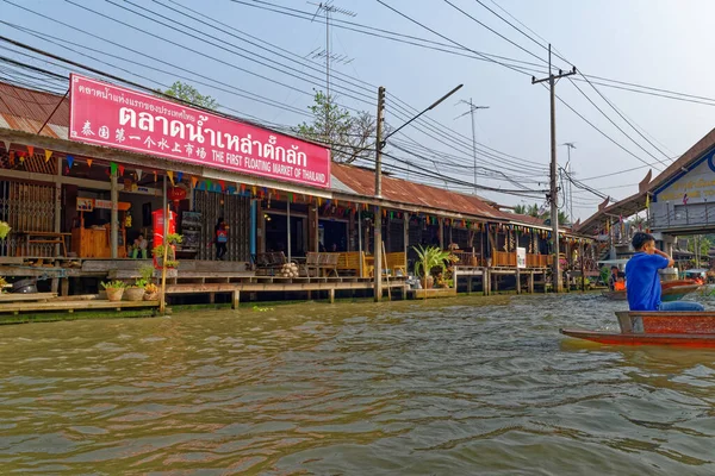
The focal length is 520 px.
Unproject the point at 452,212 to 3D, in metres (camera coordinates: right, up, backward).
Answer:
(3.61, 0.98, -19.61)

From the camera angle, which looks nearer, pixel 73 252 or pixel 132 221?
pixel 73 252

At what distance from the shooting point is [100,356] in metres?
6.15

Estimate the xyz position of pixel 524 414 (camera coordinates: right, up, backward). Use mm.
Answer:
(1211, -1280, -3727)

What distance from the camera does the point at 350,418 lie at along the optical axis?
367 cm

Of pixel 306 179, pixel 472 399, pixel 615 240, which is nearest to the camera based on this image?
pixel 472 399

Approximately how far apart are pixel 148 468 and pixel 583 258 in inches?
1177

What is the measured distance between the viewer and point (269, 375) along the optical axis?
5074 mm

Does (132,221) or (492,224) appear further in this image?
(492,224)

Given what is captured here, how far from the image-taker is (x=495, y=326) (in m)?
9.43

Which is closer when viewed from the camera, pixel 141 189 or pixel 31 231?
pixel 31 231

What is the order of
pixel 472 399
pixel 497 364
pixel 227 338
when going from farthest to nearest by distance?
pixel 227 338, pixel 497 364, pixel 472 399

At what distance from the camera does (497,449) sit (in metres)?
3.05

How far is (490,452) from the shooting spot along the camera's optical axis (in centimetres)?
301

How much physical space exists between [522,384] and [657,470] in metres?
1.92

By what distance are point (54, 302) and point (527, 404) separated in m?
8.82

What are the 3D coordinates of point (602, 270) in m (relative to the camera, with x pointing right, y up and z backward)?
(11.94, -1.60, -25.12)

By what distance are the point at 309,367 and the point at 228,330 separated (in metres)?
3.69

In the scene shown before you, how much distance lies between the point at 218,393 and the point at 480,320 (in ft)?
23.8

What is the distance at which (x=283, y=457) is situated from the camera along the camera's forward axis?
293 cm

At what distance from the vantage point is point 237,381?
15.8 feet

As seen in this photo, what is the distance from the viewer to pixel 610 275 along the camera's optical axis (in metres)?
22.6

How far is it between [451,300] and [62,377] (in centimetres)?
1405
